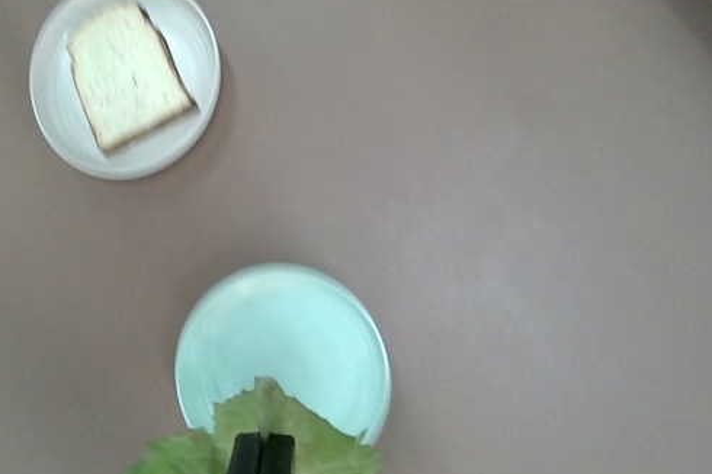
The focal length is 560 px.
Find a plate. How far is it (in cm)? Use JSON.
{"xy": [176, 15], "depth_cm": 54.9}
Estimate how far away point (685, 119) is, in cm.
48.7
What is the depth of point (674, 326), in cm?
48.3
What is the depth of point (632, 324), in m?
0.488
